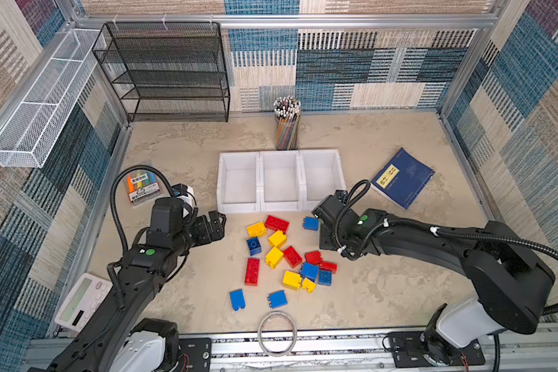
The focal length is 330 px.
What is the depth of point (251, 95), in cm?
120.4
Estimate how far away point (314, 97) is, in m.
1.221
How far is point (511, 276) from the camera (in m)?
0.449
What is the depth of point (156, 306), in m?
0.819
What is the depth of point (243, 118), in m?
1.225
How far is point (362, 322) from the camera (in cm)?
79.4
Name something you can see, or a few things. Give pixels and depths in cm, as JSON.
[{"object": "dark blue brick", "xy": [254, 244], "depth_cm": 87.5}, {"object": "red brick", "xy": [290, 255], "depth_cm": 88.4}, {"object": "yellow brick", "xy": [275, 255], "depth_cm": 87.1}, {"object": "blue brick", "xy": [237, 299], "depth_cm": 81.8}, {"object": "yellow brick", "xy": [258, 230], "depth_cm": 93.2}, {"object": "blue brick", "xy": [278, 299], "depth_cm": 82.7}]
